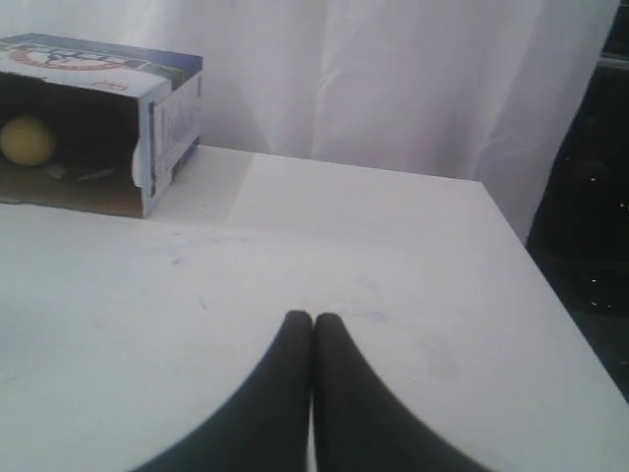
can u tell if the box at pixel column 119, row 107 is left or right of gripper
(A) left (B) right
(A)
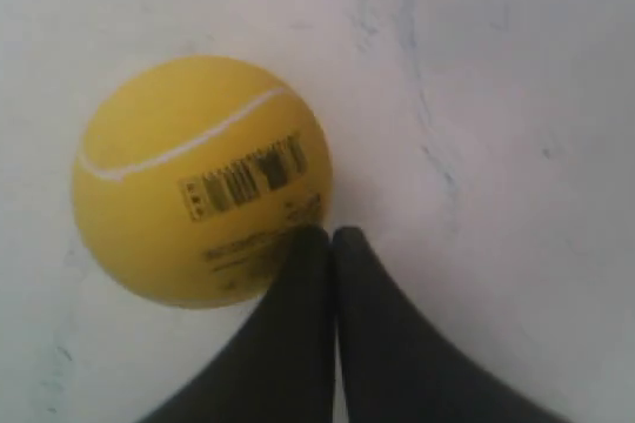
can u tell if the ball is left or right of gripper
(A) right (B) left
(B)
